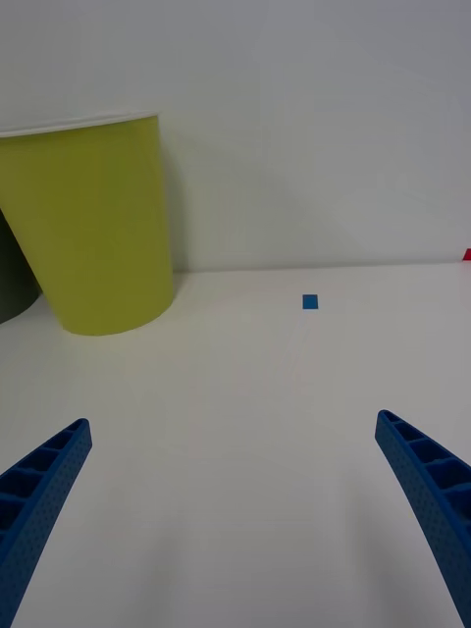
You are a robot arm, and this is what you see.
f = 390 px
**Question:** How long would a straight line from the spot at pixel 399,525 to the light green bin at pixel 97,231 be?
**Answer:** 36.2cm

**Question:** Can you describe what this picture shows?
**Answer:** Two blue gripper fingers reach over a white surface where a yellow-green tapered container stands near a white wall, with a small blue square to its right and a dark object partly visible behind it.

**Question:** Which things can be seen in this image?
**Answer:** A yellow-green container, part of a dark object, a small blue square, a bit of something red, and two blue gripper fingers.

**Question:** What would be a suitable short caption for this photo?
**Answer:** Yellow-green container on a white surface

